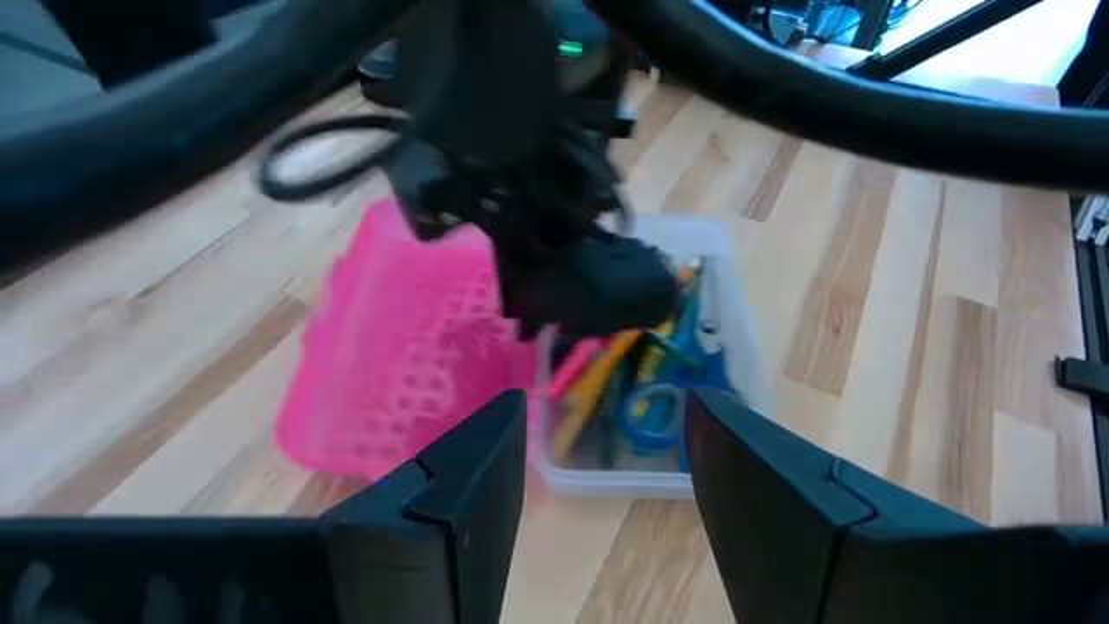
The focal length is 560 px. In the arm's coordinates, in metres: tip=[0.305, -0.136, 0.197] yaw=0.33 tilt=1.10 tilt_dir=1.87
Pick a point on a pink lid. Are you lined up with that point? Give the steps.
Pink lid: pixel (408, 354)
Going straight down, the gripper lands: below the picture
Error right in the picture ≈ -0.101 m
Error up in the picture ≈ 0.180 m
Picture right, in the arm's axes = (cos(yaw), sin(yaw)) = (cos(0.33), sin(0.33)) = (0.946, 0.324)
Picture up, in the arm's axes = (-sin(yaw), cos(yaw)) = (-0.324, 0.946)
Move = error right · picture right + error up · picture up = -0.101 · (0.946, 0.324) + 0.180 · (-0.324, 0.946) = (-0.154, 0.138) m
New position = tip + move = (0.305, -0.136) + (-0.154, 0.138) = (0.151, 0.002) m
Distance to move = √((-0.154)² + 0.138²) = 0.207 m
Lined up (within 0.02 m)? 0.207 ≥ 0.02, so no
